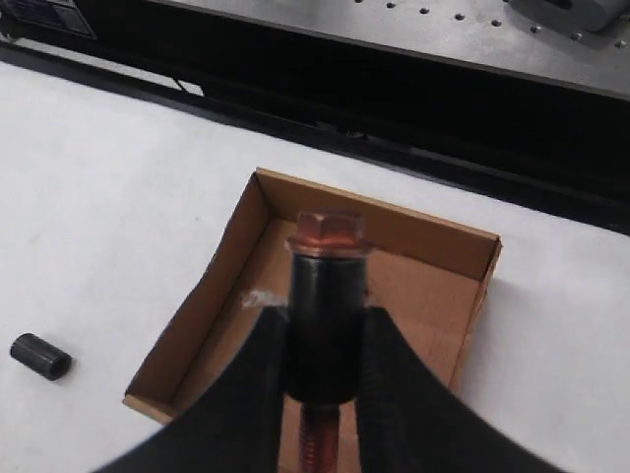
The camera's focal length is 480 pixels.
Operator: I want the one farther from the camera, the copper bolt located at (327, 236) or the surface at (65, 204). Tell me briefly.
Robot: The surface at (65, 204).
Operator: The surface at (267, 27) from the black sleeve located at (325, 306), distance? Report lengths in cm. Tell me briefly.
Robot: The distance is about 28.7 centimeters.
Operator: How much farther than the surface at (553, 98) is the surface at (267, 27) from the camera? Report lengths in cm. Tell me briefly.
Robot: Something like 5.0 centimeters.
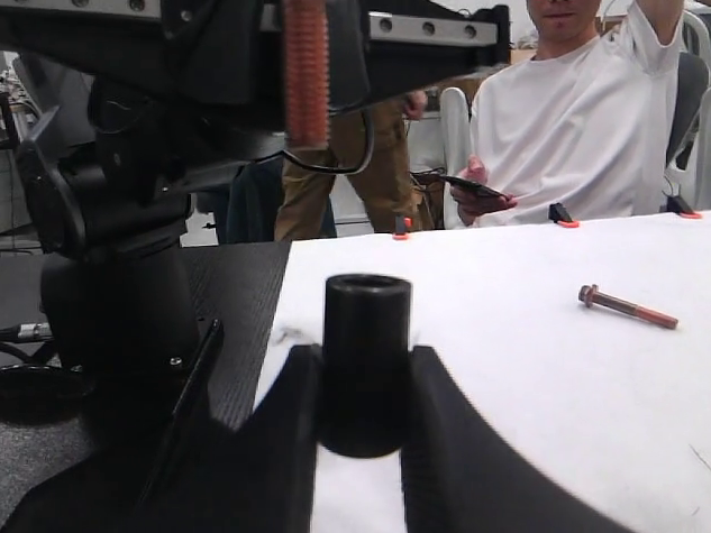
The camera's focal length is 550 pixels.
Operator: I want the one farther from the camera, the surface at (574, 288) or the black sleeve located at (365, 354). Tell me briefly.
Robot: The surface at (574, 288).
Operator: The surface at (79, 147) from the surface at (36, 269), distance? Report lengths in cm. Tell me briefly.
Robot: The distance is about 35.1 centimeters.
Operator: How much farther than the surface at (79, 147) is the surface at (244, 222) from the camera? Report lengths in cm. Tell me briefly.
Robot: Something like 148.9 centimeters.
